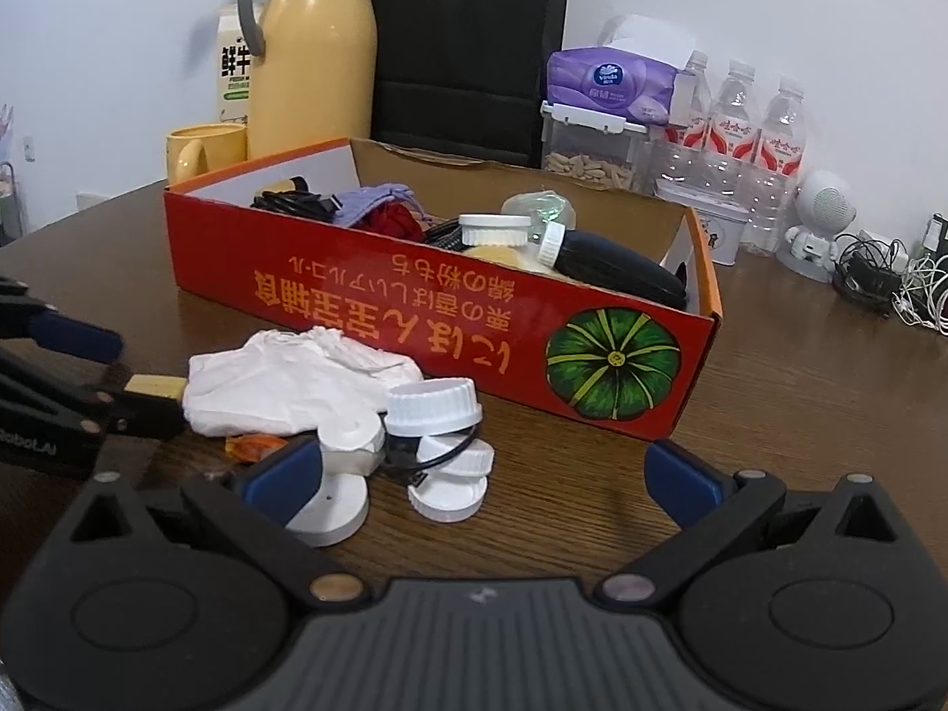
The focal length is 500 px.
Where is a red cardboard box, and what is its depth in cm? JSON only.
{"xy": [608, 359], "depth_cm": 21.5}
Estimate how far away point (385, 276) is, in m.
0.233
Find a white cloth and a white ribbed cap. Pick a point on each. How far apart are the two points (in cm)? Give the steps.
White cloth: pixel (284, 383), depth ≈ 21.9 cm
White ribbed cap: pixel (425, 407), depth ≈ 19.3 cm
Gap in the image plane ≈ 7.0 cm
Depth gap = 21.9 − 19.3 = 2.6 cm
Distance = √(gap in the image plane² + depth gap²) = √(7.0² + 2.6²) = 7.5 cm
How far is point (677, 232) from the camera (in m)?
0.390
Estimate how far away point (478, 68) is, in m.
0.508
